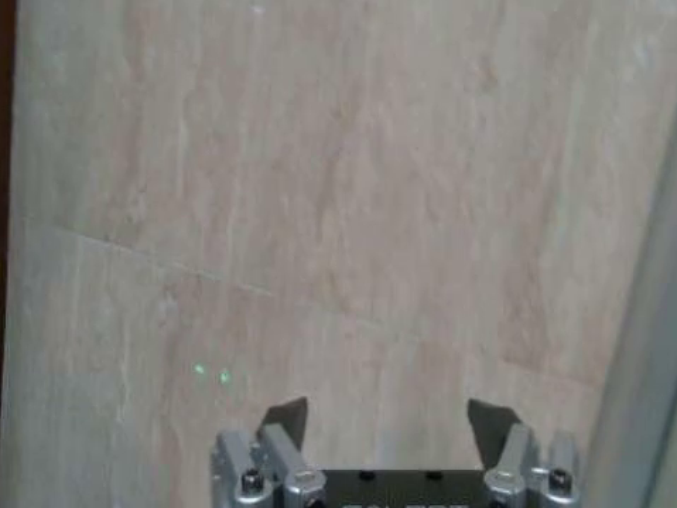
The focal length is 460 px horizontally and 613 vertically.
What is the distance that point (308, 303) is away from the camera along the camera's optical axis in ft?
1.169

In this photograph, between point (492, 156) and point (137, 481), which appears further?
point (137, 481)

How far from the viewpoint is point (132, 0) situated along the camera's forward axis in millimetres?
351

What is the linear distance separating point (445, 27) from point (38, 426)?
41.2 cm

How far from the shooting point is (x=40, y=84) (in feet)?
1.213

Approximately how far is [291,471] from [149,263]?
0.276m

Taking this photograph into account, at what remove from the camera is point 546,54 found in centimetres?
30.6

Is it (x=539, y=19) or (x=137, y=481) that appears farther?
(x=137, y=481)

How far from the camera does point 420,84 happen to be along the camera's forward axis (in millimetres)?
323

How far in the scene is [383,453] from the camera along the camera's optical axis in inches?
14.23

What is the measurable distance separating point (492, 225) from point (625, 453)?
0.165 m

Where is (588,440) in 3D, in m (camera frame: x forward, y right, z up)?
(0.334, 0.189, -0.106)

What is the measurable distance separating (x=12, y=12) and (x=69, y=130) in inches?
2.85

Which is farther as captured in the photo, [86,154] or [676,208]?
[86,154]

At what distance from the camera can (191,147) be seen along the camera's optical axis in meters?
0.357

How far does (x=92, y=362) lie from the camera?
0.392 meters

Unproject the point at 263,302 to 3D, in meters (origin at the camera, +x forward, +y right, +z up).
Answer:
(0.362, -0.058, -0.028)

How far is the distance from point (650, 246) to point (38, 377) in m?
0.488

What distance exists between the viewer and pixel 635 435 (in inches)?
12.84

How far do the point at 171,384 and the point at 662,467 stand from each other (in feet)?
1.255

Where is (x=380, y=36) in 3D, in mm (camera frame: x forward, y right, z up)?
(323, 30, 114)
